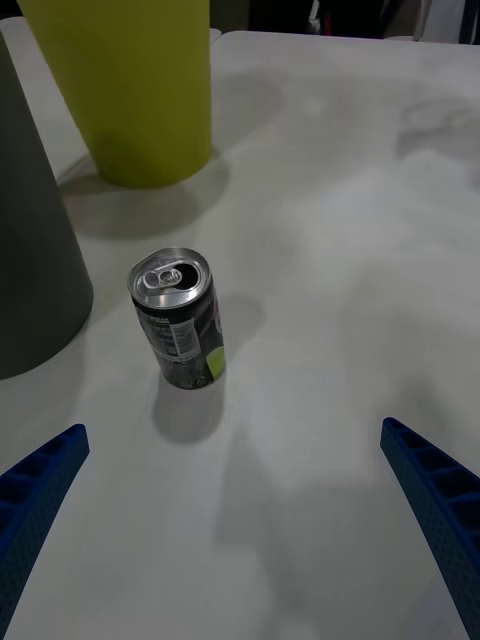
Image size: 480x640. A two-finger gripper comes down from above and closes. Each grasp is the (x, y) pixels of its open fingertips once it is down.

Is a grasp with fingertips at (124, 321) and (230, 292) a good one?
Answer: Yes

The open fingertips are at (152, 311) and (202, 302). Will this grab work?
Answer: No

